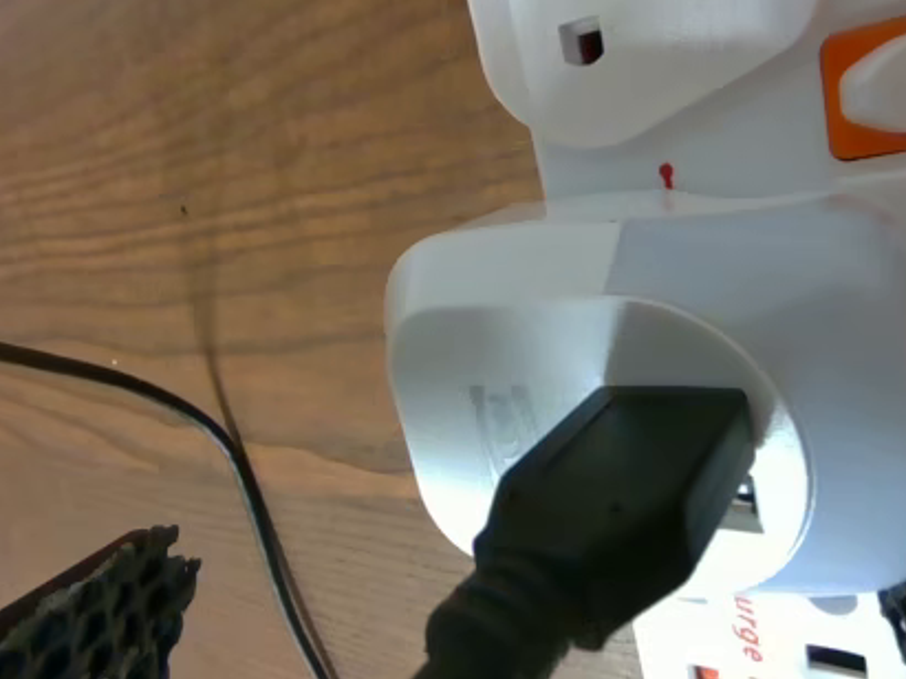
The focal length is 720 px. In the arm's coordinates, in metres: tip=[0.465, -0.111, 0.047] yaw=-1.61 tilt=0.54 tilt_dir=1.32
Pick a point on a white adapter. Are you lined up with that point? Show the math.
White adapter: pixel (640, 287)
Spot straight below the gripper: (656, 400)
Offset right in the image ≈ 0.016 m (as if seen from straight overhead; perspective puts the point's pixel left of the landing spot)
Offset up in the image ≈ 0.042 m
Image right, in the arm's axes = (cos(yaw), sin(yaw)) = (cos(-1.61), sin(-1.61)) = (-0.039, -0.999)
Image up, in the arm's axes = (-sin(yaw), cos(yaw)) = (0.999, -0.039)
Move = offset right * image right + offset up * image up = 0.016 * (-0.039, -0.999) + 0.042 * (0.999, -0.039) = (0.041, -0.018) m
Goal = tip + move = (0.465, -0.111) + (0.041, -0.018) = (0.506, -0.129) m
Distance to move = sqrt(0.041^2 + (-0.018)^2) = 0.045 m
Lined up (within 0.02 m)? 0.045 >= 0.02, so no
